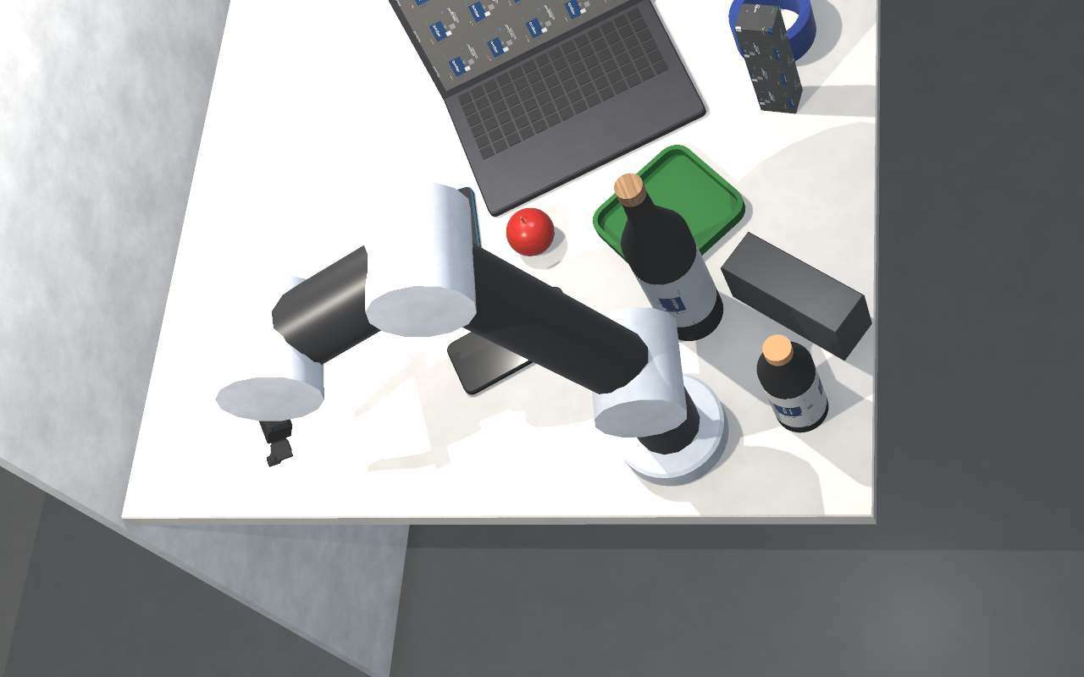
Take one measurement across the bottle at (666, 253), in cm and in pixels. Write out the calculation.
True span ≈ 7.4 cm
Edge pixels: (632, 271), (694, 240)
Span in the image = √((694 - 632)² + (271 - 240)²) = 69 px
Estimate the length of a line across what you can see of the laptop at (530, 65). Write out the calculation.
True span ≈ 30.0 cm
Edge pixels: (446, 106), (653, 8)
Span in the image = √((653 - 446)² + (106 - 8)²) = 229 px
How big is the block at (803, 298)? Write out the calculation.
True span ≈ 17.2 cm
Edge pixels: (730, 256), (863, 333)
Span in the image = √((863 - 730)² + (333 - 256)²) = 154 px
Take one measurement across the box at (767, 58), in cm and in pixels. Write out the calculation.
True span ≈ 5.5 cm
Edge pixels: (746, 65), (792, 52)
Span in the image = √((792 - 746)² + (65 - 52)²) = 48 px
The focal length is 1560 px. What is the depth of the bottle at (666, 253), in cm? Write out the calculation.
Depth = focal length · true span / span in the image = 1560 · 7.4 / 69 = 167.3 cm
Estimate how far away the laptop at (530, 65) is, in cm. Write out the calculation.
Depth = focal length · true span / span in the image = 1560 · 30.0 / 229 = 204.4 cm
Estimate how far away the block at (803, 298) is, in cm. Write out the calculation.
Depth = focal length · true span / span in the image = 1560 · 17.2 / 154 = 174.2 cm
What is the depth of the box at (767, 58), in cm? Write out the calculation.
Depth = focal length · true span / span in the image = 1560 · 5.5 / 48 = 178.8 cm
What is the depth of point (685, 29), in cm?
201.0
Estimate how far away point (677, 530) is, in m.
2.673
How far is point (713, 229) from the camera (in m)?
1.871
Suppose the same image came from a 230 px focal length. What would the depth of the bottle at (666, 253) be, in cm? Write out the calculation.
Depth = focal length · true span / span in the image = 230 · 7.4 / 69 = 24.7 cm
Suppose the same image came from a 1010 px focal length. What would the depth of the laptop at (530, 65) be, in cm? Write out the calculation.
Depth = focal length · true span / span in the image = 1010 · 30.0 / 229 = 132.3 cm
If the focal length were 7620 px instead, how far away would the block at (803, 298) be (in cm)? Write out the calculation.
Depth = focal length · true span / span in the image = 7620 · 17.2 / 154 = 851.1 cm
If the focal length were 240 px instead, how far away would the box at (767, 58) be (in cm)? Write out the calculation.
Depth = focal length · true span / span in the image = 240 · 5.5 / 48 = 27.5 cm
